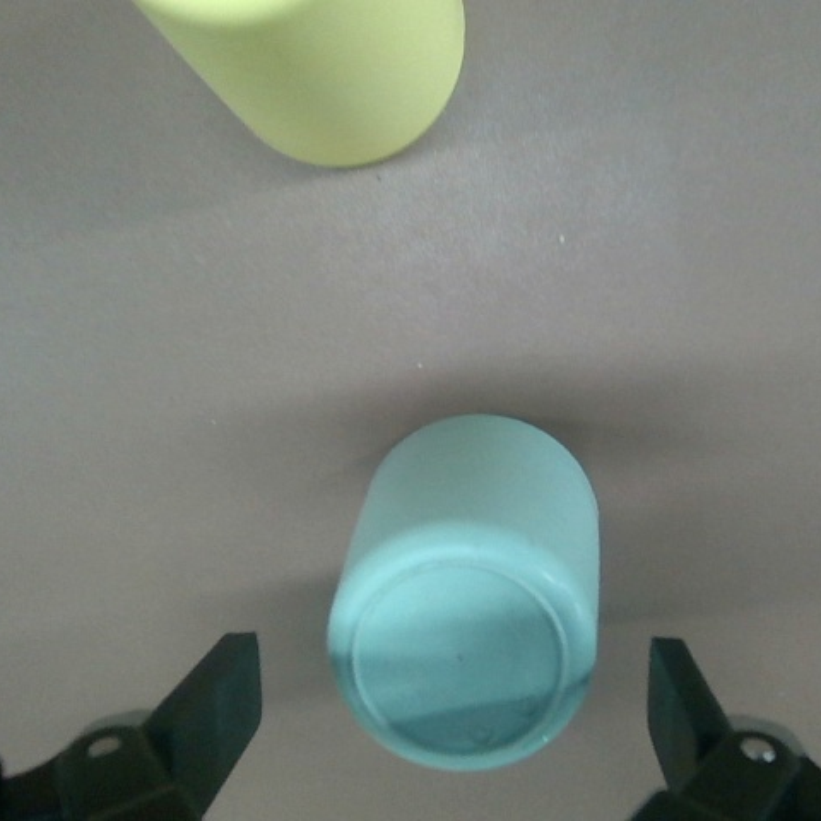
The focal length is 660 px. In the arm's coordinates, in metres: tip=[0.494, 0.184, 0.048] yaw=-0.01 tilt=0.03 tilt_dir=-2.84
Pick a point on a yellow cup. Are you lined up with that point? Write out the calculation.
Yellow cup: pixel (336, 81)
Going straight down, the gripper lands at: (461, 654)
Error right in the image ≈ -0.025 m
Error up in the image ≈ 0.136 m
Image right, in the arm's axes = (cos(yaw), sin(yaw)) = (cos(-0.01), sin(-0.01)) = (1.000, -0.010)
Image up, in the arm's axes = (-sin(yaw), cos(yaw)) = (0.010, 1.000)
Move = error right × image right + error up × image up = -0.025 × (1.000, -0.010) + 0.136 × (0.010, 1.000) = (-0.024, 0.136) m
Goal = tip + move = (0.494, 0.184) + (-0.024, 0.136) = (0.470, 0.320) m
Distance to move = √((-0.024)² + 0.136²) = 0.138 m
Lined up (within 0.02 m)? 0.138 ≥ 0.02, so no
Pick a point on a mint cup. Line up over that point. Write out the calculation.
Mint cup: pixel (460, 637)
Going straight down, the gripper lands at: (461, 654)
Error right in the image ≈ 0.003 m
Error up in the image ≈ 0.019 m
Image right, in the arm's axes = (cos(yaw), sin(yaw)) = (cos(-0.01), sin(-0.01)) = (1.000, -0.010)
Image up, in the arm's axes = (-sin(yaw), cos(yaw)) = (0.010, 1.000)
Move = error right × image right + error up × image up = 0.003 × (1.000, -0.010) + 0.019 × (0.010, 1.000) = (0.003, 0.019) m
Goal = tip + move = (0.494, 0.184) + (0.003, 0.019) = (0.497, 0.203) m
Distance to move = √(0.003² + 0.019²) = 0.019 m
Lined up already (within 0.02 m)? 0.019 < 0.02, so yes
